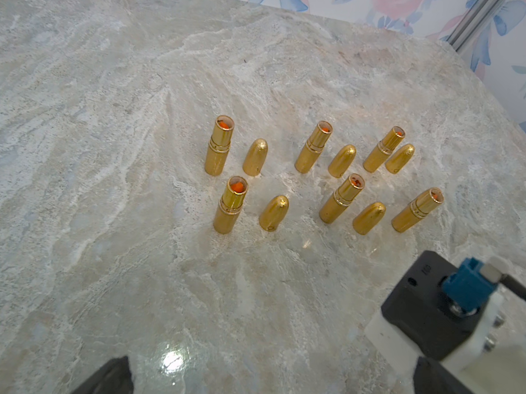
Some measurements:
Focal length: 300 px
* **the bullet-shaped gold cap seen at x=275, y=212 forward separation from the gripper tips along the gripper's pointing direction (m):** 0.167
* **remaining fingertip advance to the lipstick tube seen at x=352, y=186 (m):** 0.182
* **hand lateral shift for the lipstick tube seen at x=352, y=186 (m):** 0.071 right
